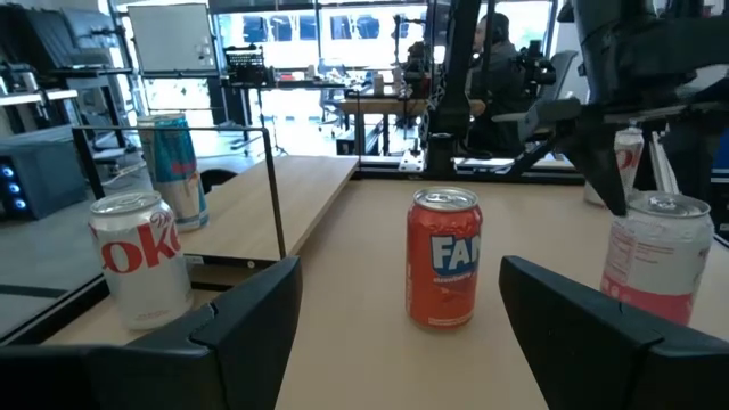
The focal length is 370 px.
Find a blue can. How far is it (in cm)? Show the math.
Position in the image: (168, 148)
Endpoints: (159, 115), (188, 229)
Size in the image = √((188 − 159)² + (229 − 115)²) = 118 px
Actual size ≈ 13.1 cm
Distance from the camera = focal length × actual size ÷ size in the image = 370 × 13.1 ÷ 118 = 41.1 cm
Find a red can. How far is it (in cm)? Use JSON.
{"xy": [444, 214], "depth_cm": 30.0}
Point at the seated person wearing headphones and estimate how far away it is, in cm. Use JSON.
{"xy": [492, 136], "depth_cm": 208.7}
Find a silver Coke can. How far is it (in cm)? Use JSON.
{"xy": [132, 227], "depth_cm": 30.7}
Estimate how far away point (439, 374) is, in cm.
29.6
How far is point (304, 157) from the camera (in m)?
0.749
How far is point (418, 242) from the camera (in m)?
0.313
